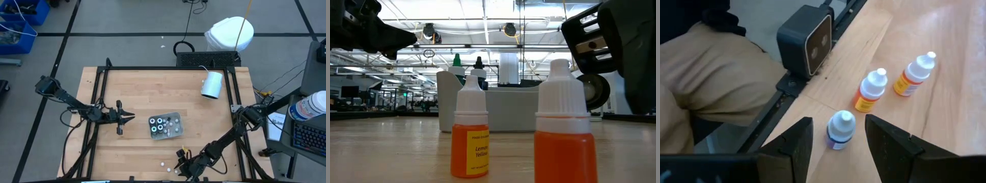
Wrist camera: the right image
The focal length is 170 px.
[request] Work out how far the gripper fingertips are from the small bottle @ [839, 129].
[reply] That's about 6mm.
